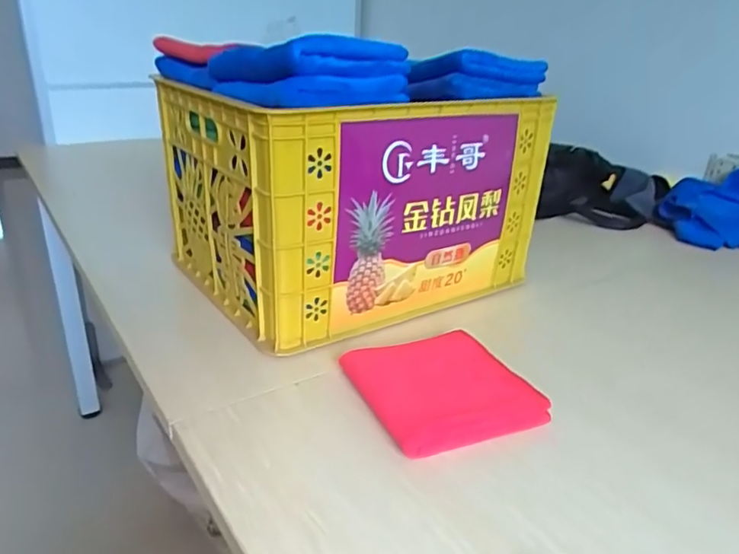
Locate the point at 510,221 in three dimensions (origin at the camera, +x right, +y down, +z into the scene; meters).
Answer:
(0.221, -0.087, 0.894)

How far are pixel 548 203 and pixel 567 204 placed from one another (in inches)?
2.21

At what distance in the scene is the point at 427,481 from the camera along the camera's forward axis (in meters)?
0.51

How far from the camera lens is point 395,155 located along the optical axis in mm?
693

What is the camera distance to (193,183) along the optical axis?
2.777ft

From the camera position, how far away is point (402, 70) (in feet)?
2.40

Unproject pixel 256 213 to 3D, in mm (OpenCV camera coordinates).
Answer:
(-134, -76, 676)

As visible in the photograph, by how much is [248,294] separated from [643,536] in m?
0.51

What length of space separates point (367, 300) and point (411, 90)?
0.32m

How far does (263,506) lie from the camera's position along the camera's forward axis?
1.555 feet

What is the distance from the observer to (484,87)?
33.04 inches

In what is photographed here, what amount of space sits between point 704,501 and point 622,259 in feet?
2.39

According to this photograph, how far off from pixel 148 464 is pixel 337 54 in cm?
121.1

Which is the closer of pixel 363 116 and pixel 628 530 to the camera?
pixel 628 530

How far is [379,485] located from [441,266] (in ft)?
1.31

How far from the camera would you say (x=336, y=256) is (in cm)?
69.9

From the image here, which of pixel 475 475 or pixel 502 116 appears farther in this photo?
pixel 502 116

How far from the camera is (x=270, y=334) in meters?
0.70

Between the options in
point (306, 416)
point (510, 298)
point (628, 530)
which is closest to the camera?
point (628, 530)

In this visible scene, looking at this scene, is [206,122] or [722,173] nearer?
[206,122]

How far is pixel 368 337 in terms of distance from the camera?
2.530 ft

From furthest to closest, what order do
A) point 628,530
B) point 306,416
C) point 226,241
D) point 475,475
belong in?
point 226,241
point 306,416
point 475,475
point 628,530

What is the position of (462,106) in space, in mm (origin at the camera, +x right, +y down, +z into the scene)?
(122, -225, 752)
